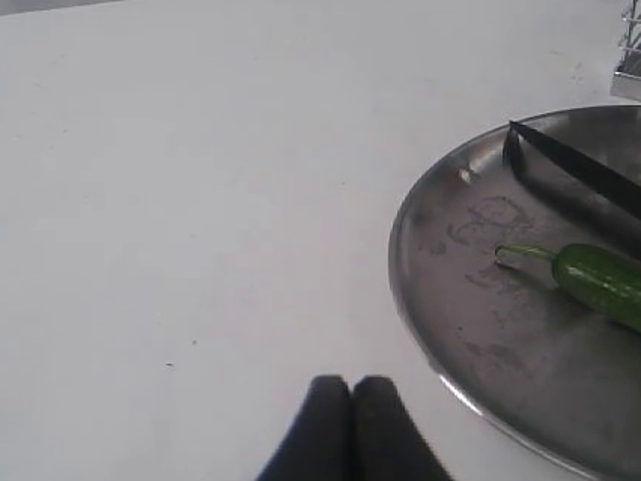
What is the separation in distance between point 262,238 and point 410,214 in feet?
0.260

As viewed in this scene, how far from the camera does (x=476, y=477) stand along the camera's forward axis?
0.269 metres

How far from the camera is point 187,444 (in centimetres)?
29.2

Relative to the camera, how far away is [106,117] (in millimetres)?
518

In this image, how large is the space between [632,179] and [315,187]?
0.574ft

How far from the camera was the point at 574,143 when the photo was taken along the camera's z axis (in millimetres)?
424

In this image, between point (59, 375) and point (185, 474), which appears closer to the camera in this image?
point (185, 474)

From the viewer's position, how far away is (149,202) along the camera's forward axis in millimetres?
428

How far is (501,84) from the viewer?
0.504m

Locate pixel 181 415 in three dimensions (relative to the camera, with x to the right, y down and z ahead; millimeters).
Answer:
(-56, 71, 304)

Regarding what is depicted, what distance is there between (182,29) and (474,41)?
24.6cm

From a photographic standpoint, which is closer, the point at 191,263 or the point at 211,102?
the point at 191,263

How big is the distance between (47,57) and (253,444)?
1.430ft

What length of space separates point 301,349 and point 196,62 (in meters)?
0.326

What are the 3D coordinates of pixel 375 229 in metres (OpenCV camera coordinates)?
(0.029, -0.006, 0.390)

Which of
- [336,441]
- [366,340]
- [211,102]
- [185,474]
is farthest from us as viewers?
[211,102]

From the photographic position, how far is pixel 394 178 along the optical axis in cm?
42.6

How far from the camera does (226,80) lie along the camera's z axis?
55.0 cm

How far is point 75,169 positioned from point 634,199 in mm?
325

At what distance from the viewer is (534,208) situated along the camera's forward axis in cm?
39.0

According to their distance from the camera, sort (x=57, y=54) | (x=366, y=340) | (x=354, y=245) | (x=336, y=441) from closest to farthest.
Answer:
(x=336, y=441)
(x=366, y=340)
(x=354, y=245)
(x=57, y=54)

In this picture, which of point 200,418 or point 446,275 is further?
point 446,275

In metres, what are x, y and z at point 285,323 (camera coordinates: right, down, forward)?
(-0.016, 0.038, 0.340)
